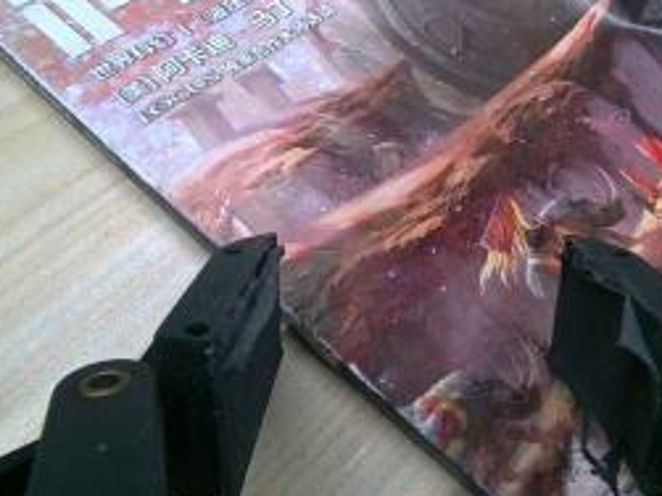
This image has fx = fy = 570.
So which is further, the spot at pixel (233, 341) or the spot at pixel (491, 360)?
spot at pixel (491, 360)
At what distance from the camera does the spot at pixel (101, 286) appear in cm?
11.3
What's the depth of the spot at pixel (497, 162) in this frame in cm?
12.7
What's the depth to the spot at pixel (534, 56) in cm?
14.6
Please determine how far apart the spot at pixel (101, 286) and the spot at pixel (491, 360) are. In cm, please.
7.5
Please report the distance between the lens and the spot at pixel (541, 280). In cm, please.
11.1
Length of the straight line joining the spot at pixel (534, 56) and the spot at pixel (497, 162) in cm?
3.9
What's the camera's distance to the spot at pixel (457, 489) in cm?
9.6
